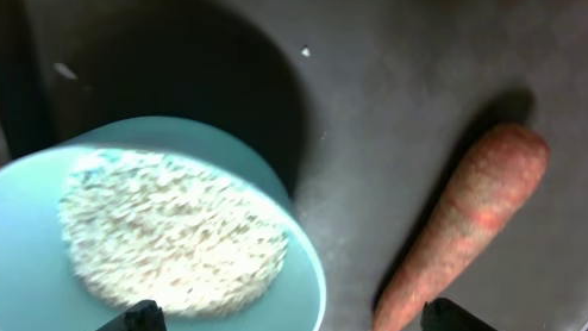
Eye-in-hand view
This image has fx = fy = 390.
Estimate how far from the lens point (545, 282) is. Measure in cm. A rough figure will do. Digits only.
20
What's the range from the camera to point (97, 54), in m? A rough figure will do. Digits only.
0.13
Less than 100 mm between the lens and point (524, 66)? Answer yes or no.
No
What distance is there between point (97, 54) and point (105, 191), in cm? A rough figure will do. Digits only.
5
